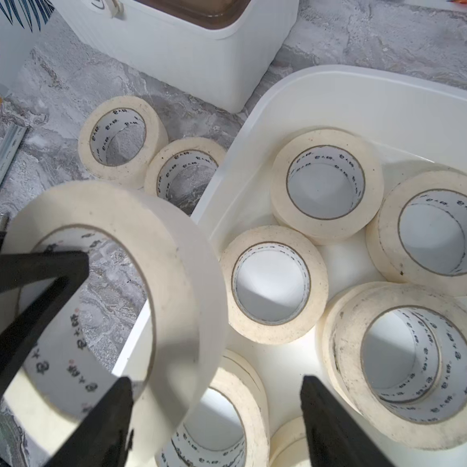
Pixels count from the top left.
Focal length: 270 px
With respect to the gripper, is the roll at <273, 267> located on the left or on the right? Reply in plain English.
Aligning the TCP with the roll at <273, 267> requires a shift to the right.

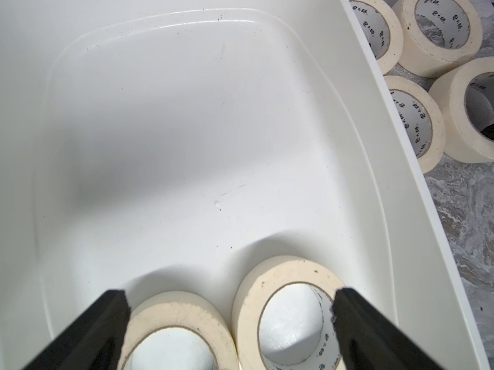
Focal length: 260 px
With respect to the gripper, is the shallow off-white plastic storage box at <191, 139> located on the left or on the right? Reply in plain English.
Aligning the TCP with the shallow off-white plastic storage box at <191, 139> requires a shift to the left.

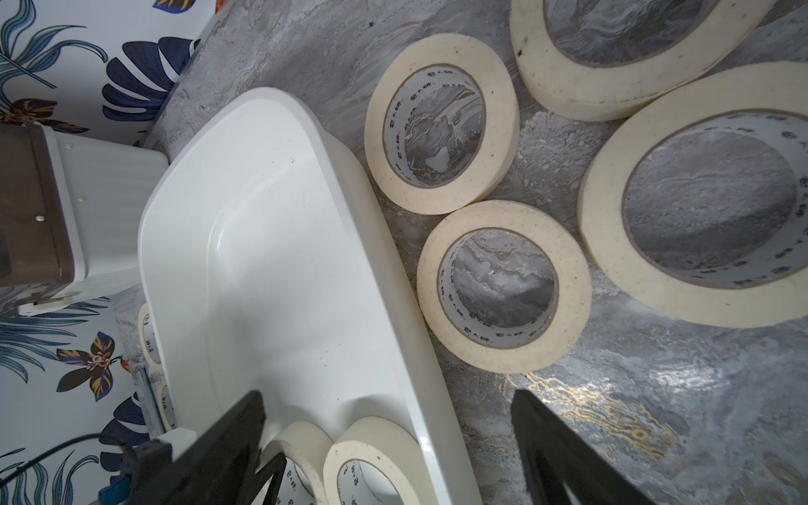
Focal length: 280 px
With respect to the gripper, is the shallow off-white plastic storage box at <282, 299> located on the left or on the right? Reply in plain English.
Aligning the TCP with the shallow off-white plastic storage box at <282, 299> requires a shift to the left.

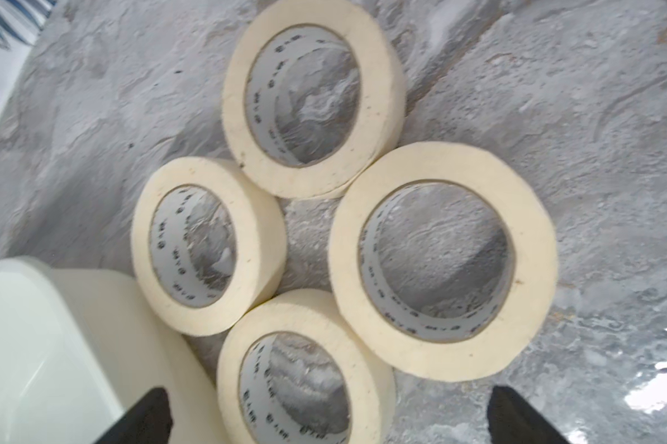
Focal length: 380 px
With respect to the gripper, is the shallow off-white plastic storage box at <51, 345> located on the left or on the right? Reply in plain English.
Aligning the TCP with the shallow off-white plastic storage box at <51, 345> requires a shift to the left.

